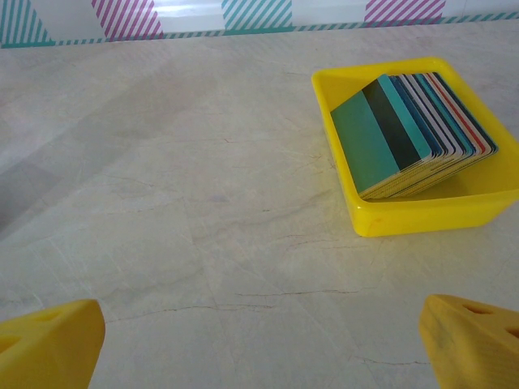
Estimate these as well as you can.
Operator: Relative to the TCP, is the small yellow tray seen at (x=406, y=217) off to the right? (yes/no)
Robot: Yes.
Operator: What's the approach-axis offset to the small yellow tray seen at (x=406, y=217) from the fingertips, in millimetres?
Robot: Something like 80 mm.
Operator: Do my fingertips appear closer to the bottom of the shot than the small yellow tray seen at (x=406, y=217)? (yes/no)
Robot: Yes.
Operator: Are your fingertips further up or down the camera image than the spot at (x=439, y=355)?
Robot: In the camera image, the fingertips appear further up.
